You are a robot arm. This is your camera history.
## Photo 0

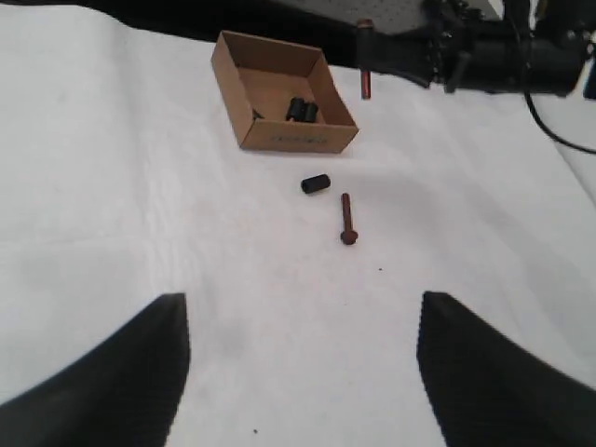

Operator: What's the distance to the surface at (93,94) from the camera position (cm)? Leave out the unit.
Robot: 49.9
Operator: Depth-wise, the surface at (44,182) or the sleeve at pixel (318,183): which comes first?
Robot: surface at (44,182)
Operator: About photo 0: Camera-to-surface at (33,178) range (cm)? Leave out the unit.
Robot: 42.2
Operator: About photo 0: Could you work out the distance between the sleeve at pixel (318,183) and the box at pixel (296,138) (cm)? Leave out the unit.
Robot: 6.3
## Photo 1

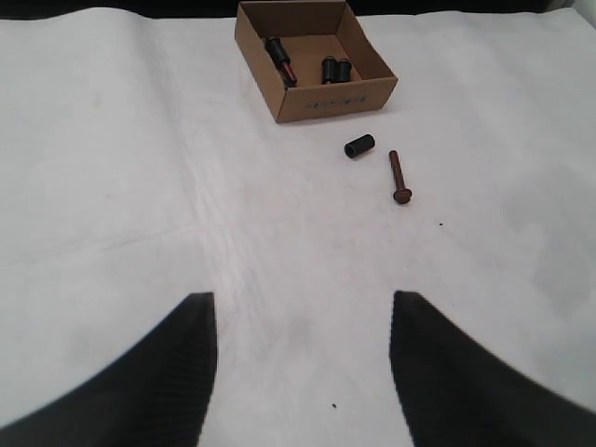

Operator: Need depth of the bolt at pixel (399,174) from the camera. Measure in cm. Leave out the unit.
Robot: 53.2
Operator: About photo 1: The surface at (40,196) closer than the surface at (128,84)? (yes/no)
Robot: Yes.
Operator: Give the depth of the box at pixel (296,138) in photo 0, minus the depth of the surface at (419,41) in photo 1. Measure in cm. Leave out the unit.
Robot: -13.8
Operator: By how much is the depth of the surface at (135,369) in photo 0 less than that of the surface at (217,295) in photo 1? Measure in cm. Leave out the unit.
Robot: 32.6
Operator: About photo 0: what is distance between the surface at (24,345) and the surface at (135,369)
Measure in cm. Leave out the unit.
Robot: 32.8
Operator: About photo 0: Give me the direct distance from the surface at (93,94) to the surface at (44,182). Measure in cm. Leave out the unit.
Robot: 12.5
